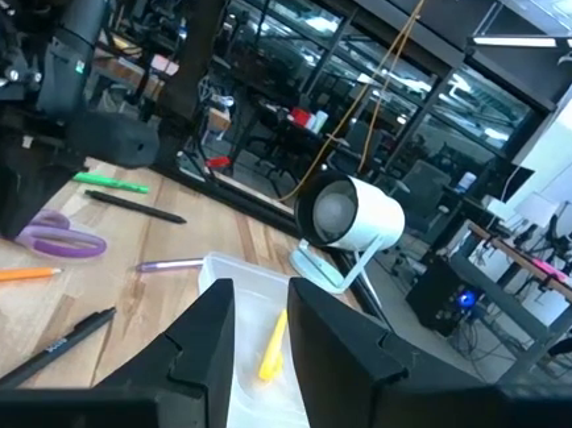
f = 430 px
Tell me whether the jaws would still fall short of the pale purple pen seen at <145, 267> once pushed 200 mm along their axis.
Yes

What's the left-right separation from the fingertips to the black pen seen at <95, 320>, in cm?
11.8 cm to the left or so.

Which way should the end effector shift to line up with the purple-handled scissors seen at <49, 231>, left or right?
Easy: left.

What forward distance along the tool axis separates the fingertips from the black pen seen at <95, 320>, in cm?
19.4 cm along the approach axis.

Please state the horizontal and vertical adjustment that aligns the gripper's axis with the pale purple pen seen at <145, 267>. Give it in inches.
Aligning the claw with the pale purple pen seen at <145, 267> in the gripper's frame takes 4.0 in to the left and 5.5 in down.

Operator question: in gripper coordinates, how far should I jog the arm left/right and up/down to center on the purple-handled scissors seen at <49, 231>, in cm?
It's 18.5 cm to the left and 8.9 cm down.

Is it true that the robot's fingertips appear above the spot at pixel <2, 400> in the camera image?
Yes.

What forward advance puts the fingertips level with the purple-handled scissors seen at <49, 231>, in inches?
Around 11.3 in forward.

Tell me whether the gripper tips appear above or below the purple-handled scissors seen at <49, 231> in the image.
The gripper tips appear below the purple-handled scissors seen at <49, 231> in the image.

